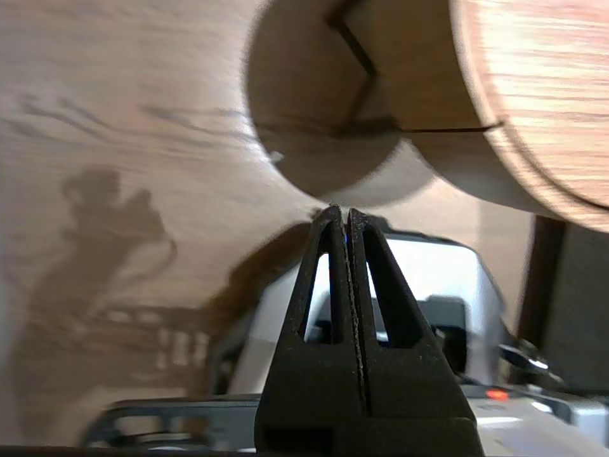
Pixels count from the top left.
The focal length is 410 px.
* **the surface at x=405, y=35 depth value:** 36.6 centimeters
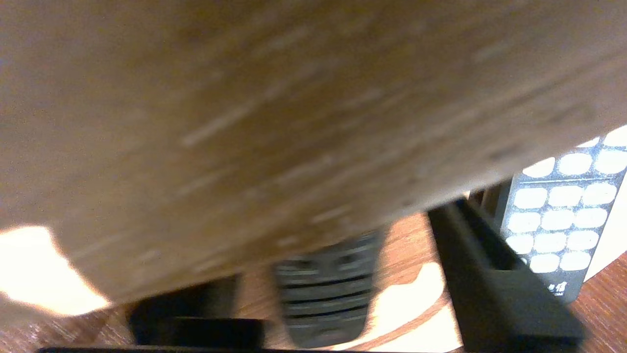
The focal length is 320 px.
* **the surface at x=579, y=232 depth value:** 12.5 centimeters
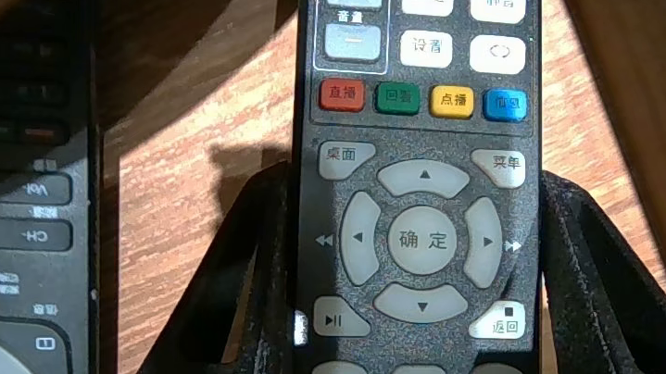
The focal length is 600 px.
* **the surface at x=258, y=320 depth value:** 7.2 centimeters
